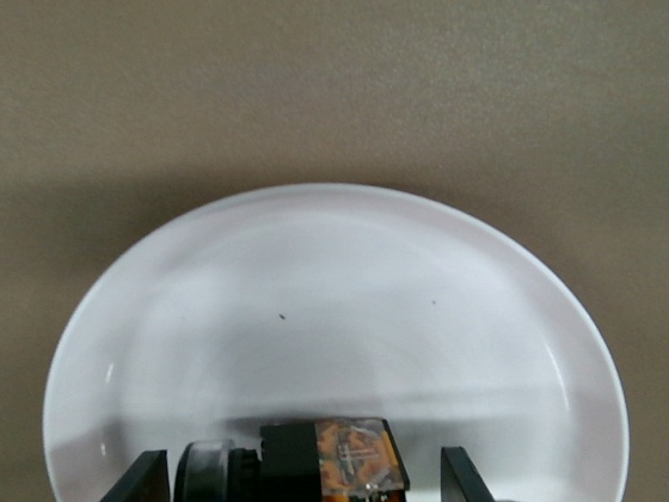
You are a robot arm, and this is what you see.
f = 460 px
### How far away is the orange switch at column 308, row 484 from the hand's fingertips in centimeters? Just the number.
3.2

